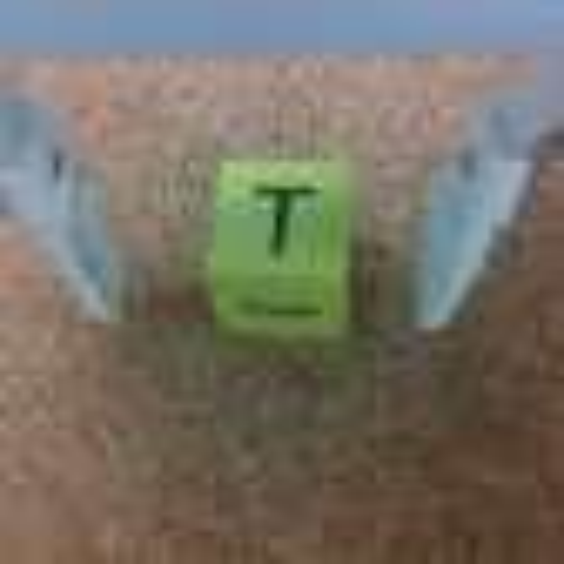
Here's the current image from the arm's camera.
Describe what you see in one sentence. A yellow-green cube with a dark letter T on its top sits on a speckled brown, cork-like surface between two pale gripper fingers.
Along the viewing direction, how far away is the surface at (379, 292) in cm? Roughly 20.0 centimetres.
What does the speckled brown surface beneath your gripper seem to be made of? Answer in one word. Cork
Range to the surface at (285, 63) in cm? Roughly 24.4 centimetres.
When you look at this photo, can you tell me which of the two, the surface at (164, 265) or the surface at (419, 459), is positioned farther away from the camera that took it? The surface at (164, 265).
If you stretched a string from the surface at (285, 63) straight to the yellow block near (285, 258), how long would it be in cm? Roughly 10.5 centimetres.
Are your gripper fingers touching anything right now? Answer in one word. No
